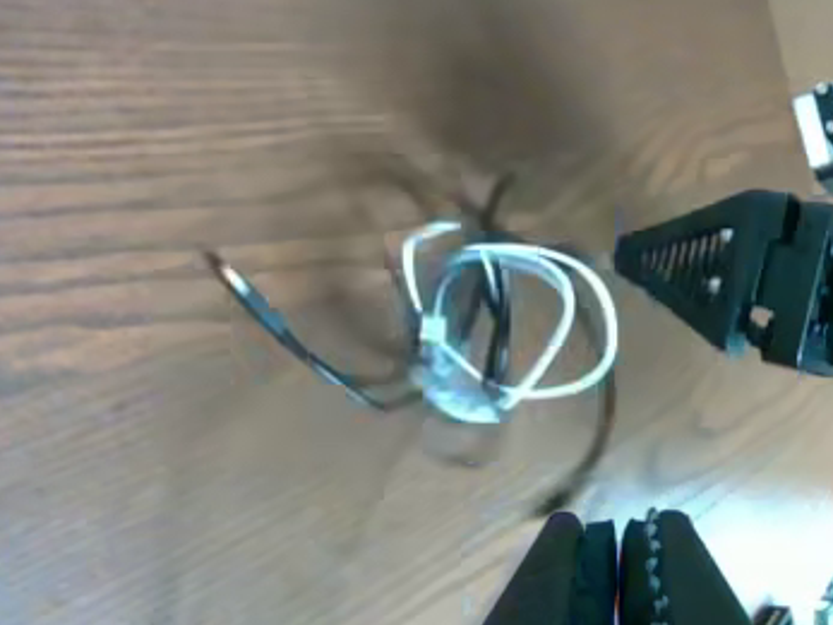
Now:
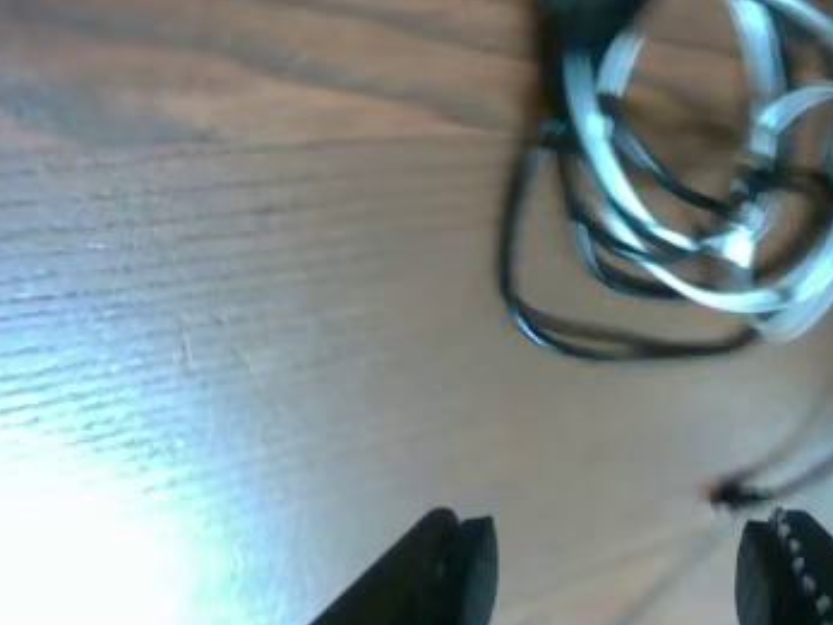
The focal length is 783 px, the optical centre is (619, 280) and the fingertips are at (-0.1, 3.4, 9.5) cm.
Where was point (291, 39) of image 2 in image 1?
[108, 303]
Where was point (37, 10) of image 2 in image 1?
out of view
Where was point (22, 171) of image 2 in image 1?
out of view
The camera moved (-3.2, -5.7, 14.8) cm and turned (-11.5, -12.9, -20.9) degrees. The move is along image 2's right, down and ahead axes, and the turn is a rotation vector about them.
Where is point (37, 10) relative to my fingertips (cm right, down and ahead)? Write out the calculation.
Same point in image 1: out of view, so can't triangulate
Depth ≈ 15.0 cm
Right of the camera ≈ -11.3 cm
Down from the camera ≈ -5.2 cm
Offset = (right, down, depth) - fingertips = (-11.3, -5.2, 15.0) - (-0.1, 3.4, 9.5) = (-11.2, -8.6, 5.5) cm
Between the fingers? no
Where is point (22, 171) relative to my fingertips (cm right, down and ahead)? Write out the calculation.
Same point in image 1: out of view, so can't triangulate
Depth ≈ 15.5 cm
Right of the camera ≈ -12.0 cm
Down from the camera ≈ -2.2 cm
Offset = (right, down, depth) - fingertips = (-12.0, -2.2, 15.5) - (-0.1, 3.4, 9.5) = (-11.9, -5.6, 6.0) cm
Between the fingers? no
